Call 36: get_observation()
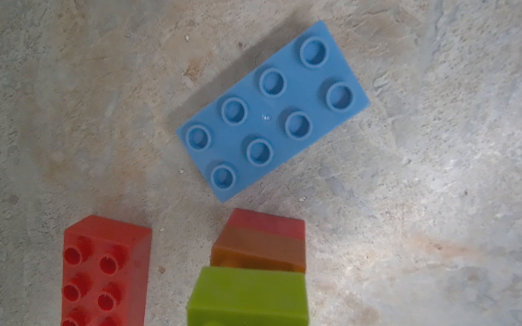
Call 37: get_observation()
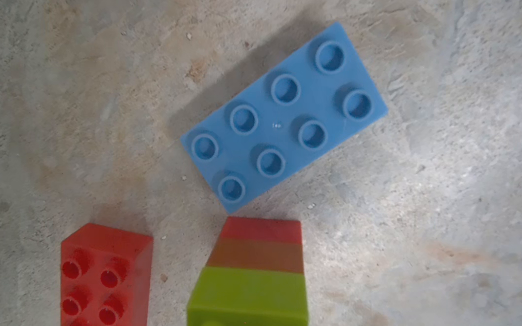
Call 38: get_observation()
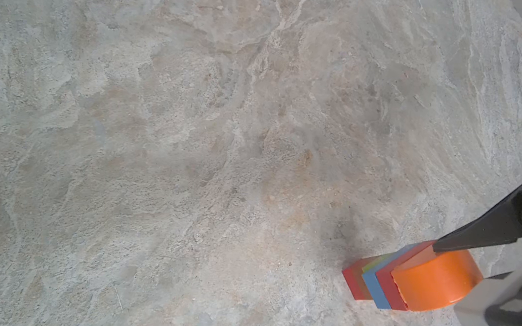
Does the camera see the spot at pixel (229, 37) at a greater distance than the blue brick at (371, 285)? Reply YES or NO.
YES.
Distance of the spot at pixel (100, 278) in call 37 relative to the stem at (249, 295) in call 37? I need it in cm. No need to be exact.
Approximately 7 centimetres.
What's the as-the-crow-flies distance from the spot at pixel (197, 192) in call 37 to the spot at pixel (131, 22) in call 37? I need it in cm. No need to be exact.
Approximately 6 centimetres.
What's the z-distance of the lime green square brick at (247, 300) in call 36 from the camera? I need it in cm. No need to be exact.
Approximately 9 centimetres.
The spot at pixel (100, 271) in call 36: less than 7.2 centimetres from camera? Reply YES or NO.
NO.
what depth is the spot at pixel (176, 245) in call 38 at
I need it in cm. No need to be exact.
Approximately 32 centimetres.
